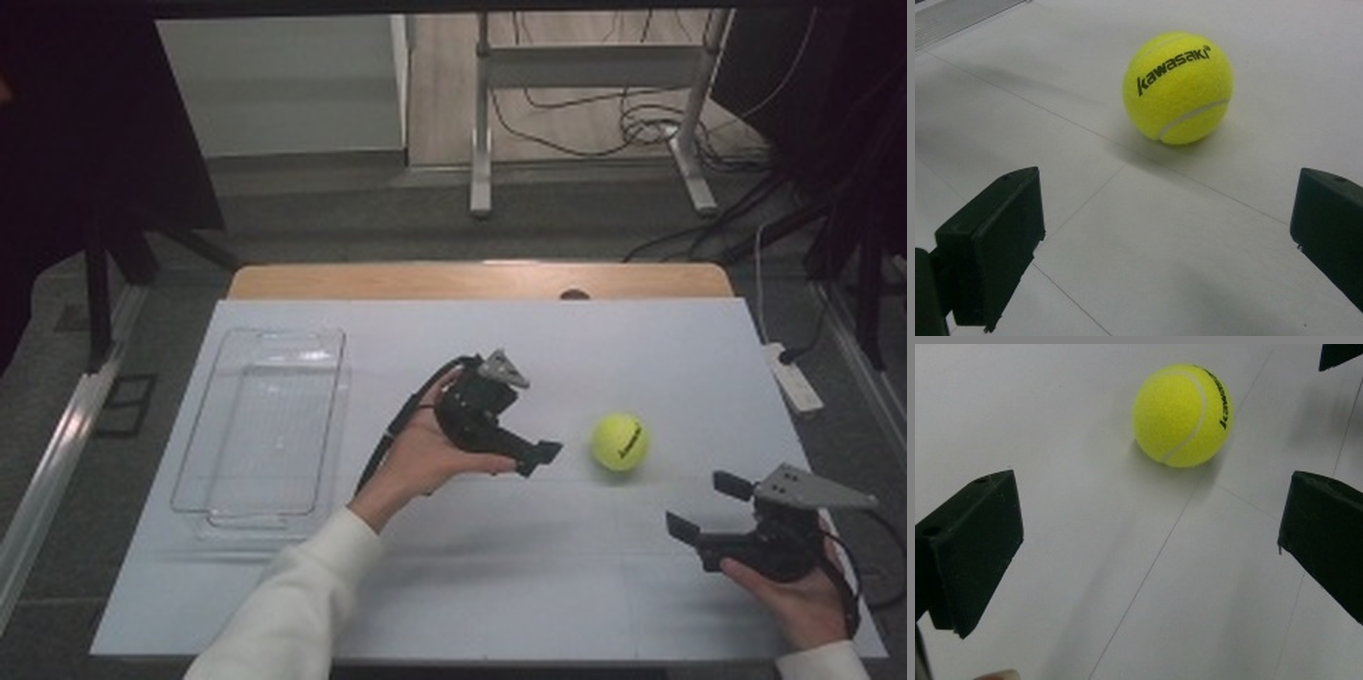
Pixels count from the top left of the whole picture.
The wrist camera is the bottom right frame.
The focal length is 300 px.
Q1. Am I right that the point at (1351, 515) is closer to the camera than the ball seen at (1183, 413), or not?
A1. Yep

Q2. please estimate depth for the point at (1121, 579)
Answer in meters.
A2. 0.184 m

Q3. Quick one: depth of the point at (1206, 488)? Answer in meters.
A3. 0.226 m

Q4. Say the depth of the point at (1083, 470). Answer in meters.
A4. 0.216 m

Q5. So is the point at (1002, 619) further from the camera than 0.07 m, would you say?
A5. Yep

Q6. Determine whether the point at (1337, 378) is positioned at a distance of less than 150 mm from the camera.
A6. Nope

